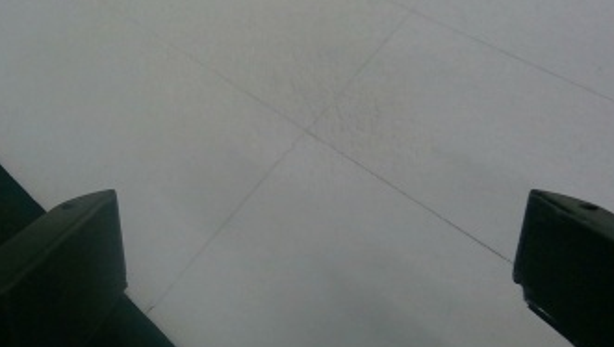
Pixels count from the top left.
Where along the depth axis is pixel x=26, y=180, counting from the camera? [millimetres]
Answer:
I'd estimate 196 millimetres.
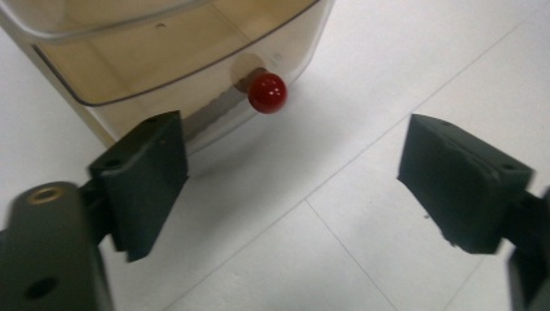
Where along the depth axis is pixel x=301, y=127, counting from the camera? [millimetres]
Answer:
I'd estimate 180 millimetres.
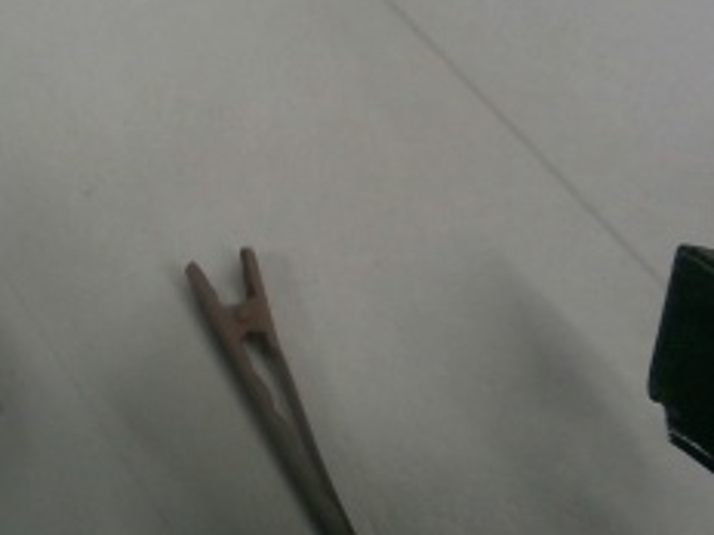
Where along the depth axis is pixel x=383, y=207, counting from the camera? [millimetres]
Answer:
I'd estimate 125 millimetres.
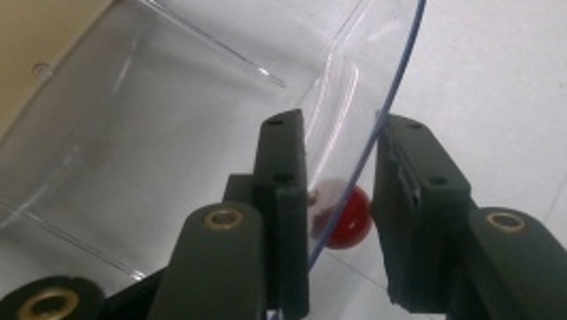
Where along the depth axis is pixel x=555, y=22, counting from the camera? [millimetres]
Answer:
I'd estimate 173 millimetres.
